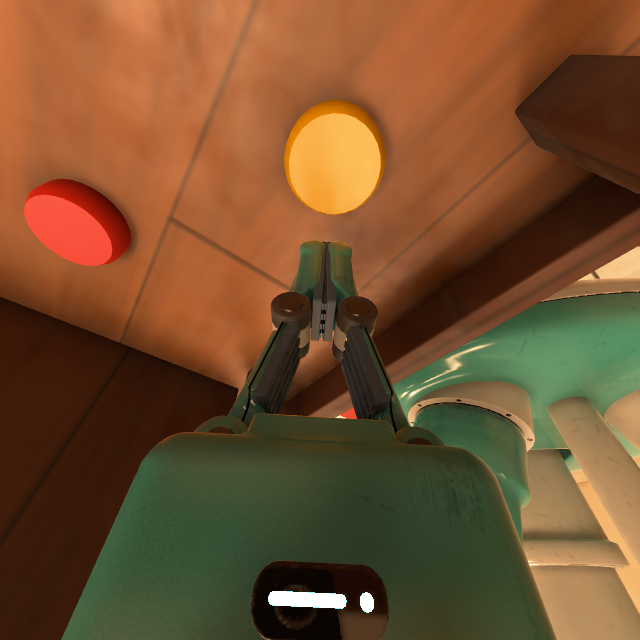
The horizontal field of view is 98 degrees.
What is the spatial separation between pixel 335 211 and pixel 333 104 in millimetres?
45

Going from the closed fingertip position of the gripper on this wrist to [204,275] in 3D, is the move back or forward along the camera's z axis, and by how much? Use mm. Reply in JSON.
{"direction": "forward", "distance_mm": 66}

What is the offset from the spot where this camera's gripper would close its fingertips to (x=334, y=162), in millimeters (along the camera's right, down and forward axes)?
(5, -55, -2)

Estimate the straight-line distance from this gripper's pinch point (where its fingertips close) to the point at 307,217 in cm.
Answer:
5.4

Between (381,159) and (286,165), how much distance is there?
0.046m

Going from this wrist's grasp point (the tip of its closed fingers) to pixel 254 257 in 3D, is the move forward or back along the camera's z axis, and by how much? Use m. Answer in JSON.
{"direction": "forward", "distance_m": 0.054}

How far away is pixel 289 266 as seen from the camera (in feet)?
0.633

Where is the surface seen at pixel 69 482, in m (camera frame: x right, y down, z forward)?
(-0.167, 0.108, 0.186)

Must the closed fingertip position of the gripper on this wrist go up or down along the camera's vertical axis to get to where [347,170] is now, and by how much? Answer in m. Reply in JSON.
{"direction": "up", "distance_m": 0.052}

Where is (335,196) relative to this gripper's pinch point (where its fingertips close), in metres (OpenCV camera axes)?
(0.006, -0.043, 0.009)

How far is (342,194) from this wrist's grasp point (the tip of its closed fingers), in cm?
4.6

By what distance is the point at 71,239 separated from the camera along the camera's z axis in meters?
0.165

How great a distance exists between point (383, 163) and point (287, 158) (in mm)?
46

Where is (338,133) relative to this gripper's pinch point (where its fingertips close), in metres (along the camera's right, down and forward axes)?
(0.006, -0.063, -0.010)

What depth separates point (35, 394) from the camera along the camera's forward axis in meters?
0.201

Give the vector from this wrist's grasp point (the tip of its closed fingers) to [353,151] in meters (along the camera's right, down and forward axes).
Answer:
(0.013, -0.058, -0.006)

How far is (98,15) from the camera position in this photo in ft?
0.370

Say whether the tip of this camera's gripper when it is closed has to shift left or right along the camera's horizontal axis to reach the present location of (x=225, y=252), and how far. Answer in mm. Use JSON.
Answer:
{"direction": "left", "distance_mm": 65}

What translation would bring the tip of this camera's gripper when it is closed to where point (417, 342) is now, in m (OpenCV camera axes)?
(0.064, 0.035, 0.055)

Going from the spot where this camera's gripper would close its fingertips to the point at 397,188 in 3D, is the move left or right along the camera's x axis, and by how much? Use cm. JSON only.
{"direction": "right", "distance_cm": 4.1}
